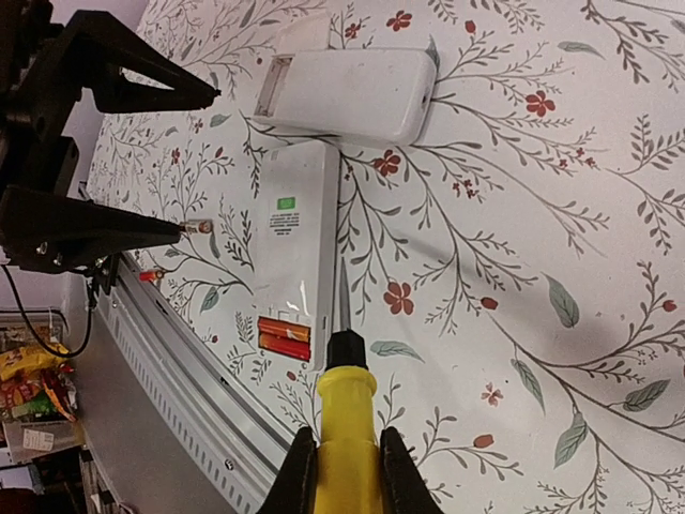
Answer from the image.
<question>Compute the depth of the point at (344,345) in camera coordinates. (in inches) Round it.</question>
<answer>Roughly 5 in from the viewpoint.</answer>
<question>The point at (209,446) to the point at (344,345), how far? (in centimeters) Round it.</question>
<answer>The distance is about 25 cm.</answer>
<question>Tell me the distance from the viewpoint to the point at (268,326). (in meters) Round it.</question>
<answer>About 0.22 m from the camera.</answer>
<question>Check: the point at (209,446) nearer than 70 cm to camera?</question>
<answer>Yes.</answer>
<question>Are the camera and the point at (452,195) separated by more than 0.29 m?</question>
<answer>No.</answer>
